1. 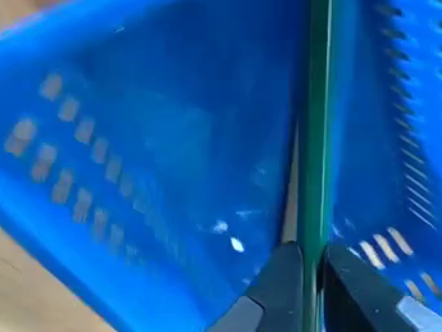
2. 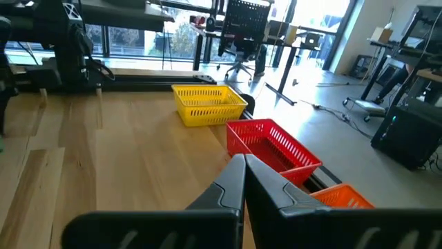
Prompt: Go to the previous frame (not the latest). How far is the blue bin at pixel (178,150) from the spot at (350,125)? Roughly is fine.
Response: 62 mm

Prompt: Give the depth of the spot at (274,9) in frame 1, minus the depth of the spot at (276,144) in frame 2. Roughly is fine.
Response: -329 mm

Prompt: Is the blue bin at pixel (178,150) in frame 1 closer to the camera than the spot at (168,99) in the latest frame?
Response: Yep

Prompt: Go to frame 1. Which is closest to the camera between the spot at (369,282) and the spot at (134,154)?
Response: The spot at (369,282)

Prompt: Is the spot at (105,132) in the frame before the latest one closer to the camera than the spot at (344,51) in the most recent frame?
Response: Yep

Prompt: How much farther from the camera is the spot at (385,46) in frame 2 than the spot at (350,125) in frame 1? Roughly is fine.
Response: 2764 mm

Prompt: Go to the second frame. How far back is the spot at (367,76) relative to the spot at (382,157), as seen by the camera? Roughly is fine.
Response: 2818 mm

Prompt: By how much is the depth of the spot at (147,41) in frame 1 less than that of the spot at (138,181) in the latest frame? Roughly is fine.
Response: 206 mm

